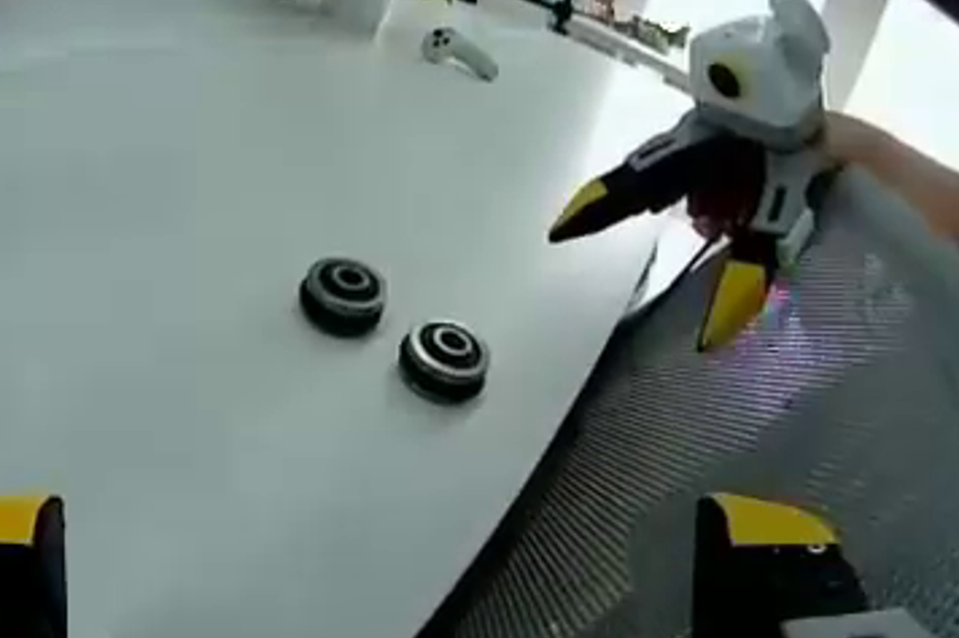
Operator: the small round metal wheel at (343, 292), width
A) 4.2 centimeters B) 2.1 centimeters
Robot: A
